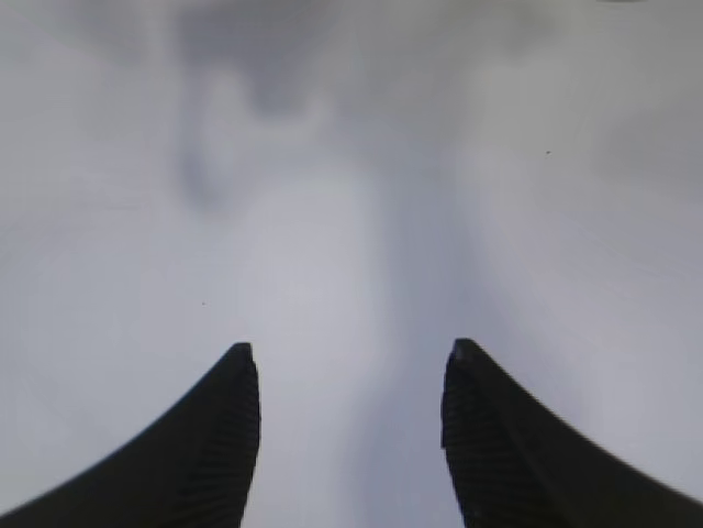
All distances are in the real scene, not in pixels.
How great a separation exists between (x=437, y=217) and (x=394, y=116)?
0.06 metres

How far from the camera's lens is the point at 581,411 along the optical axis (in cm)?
31.0

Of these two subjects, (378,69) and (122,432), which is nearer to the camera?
(378,69)

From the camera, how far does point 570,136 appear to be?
0.905ft

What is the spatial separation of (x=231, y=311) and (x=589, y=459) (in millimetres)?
232

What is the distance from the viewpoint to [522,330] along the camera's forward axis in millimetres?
297

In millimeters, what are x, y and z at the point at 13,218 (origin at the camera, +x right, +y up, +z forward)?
(-168, 13, 268)

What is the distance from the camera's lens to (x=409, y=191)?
277 millimetres

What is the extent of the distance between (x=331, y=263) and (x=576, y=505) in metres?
0.22

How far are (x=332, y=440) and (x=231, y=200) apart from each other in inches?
5.71

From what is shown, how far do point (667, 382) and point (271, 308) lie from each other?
0.744 feet

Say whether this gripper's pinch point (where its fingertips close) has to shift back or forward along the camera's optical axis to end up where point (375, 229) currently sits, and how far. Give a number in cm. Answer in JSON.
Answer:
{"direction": "forward", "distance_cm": 15.9}

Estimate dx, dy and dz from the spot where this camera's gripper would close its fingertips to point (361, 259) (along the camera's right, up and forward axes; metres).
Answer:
(0.005, 0.017, 0.162)

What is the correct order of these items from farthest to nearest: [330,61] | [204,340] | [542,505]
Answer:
[204,340], [330,61], [542,505]

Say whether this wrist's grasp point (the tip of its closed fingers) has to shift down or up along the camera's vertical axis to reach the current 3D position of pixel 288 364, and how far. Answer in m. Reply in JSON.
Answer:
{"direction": "down", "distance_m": 0.040}

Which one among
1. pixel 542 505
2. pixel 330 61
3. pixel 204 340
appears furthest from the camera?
pixel 204 340

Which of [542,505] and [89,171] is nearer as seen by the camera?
[542,505]

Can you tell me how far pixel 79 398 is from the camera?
0.29 m

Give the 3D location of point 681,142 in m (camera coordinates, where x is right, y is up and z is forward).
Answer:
(0.168, 0.052, 0.280)

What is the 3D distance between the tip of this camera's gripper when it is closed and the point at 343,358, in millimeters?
177

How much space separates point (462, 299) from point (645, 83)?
0.466 ft

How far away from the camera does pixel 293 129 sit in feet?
0.88

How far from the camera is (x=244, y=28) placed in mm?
256

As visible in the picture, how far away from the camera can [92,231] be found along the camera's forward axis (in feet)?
0.89

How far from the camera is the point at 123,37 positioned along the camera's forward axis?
10.00 inches

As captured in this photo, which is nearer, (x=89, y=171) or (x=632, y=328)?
(x=89, y=171)

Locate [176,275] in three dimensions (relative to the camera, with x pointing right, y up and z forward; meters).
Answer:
(-0.092, -0.016, 0.279)
